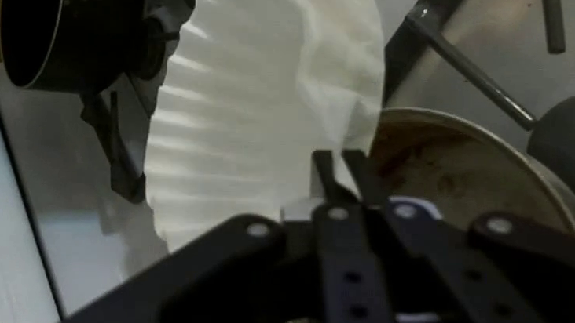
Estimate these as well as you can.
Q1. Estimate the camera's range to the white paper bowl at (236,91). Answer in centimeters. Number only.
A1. 21.3

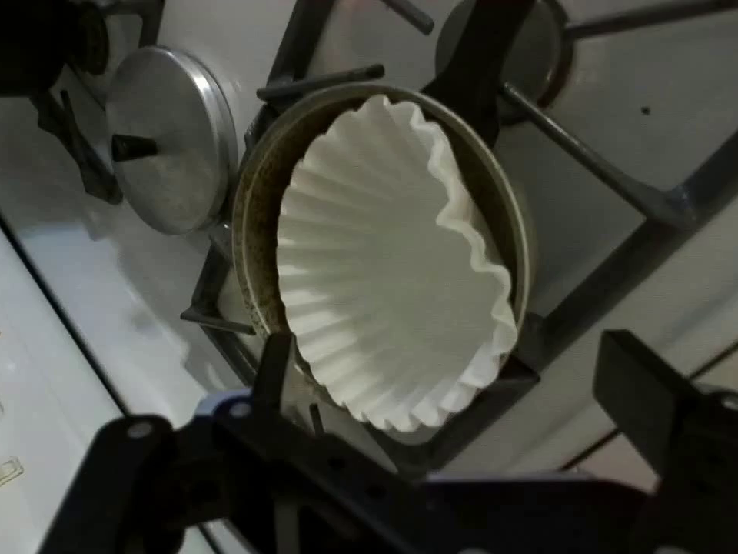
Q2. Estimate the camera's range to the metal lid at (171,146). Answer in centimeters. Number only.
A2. 46.0

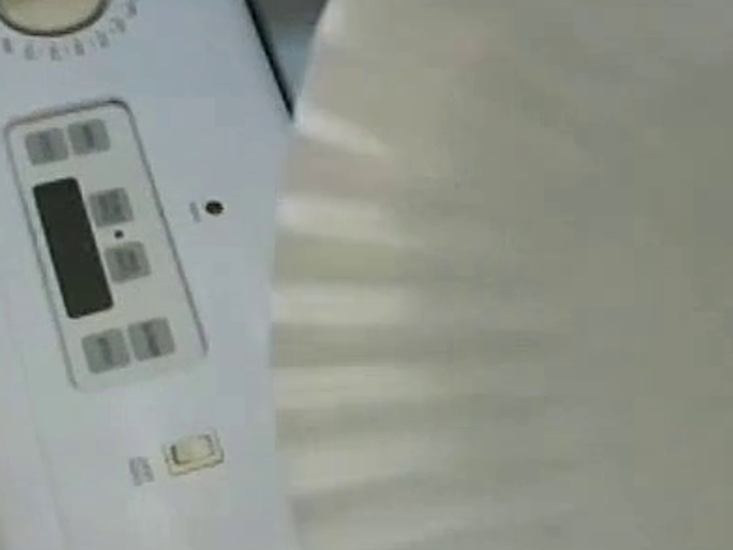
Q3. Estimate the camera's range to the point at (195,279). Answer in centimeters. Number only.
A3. 61.4

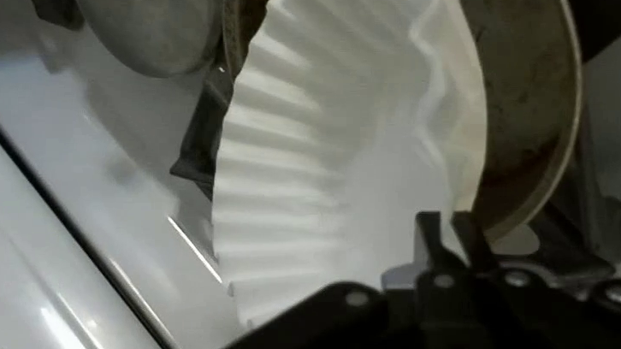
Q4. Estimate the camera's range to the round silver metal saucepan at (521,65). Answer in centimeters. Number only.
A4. 26.4

